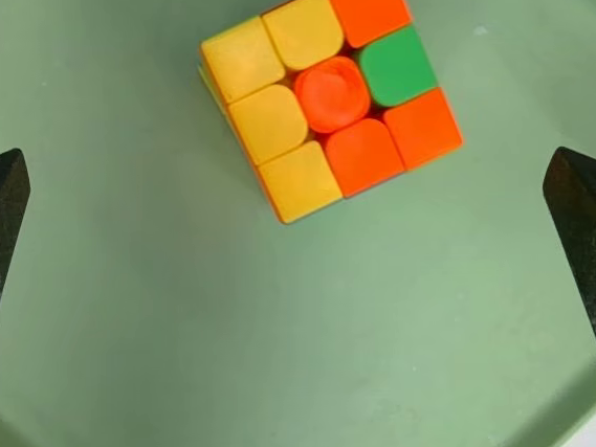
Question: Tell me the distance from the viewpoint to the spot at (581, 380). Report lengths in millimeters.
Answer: Approximately 270mm.

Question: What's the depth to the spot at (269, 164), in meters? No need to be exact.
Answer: That's 0.19m.

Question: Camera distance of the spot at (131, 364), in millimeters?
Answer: Roughly 246mm.

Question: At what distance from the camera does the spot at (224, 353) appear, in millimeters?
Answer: The camera is 251mm from the spot at (224, 353).

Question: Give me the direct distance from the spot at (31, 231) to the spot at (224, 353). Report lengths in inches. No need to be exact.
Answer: Around 3in.

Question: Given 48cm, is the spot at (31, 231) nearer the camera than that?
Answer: yes

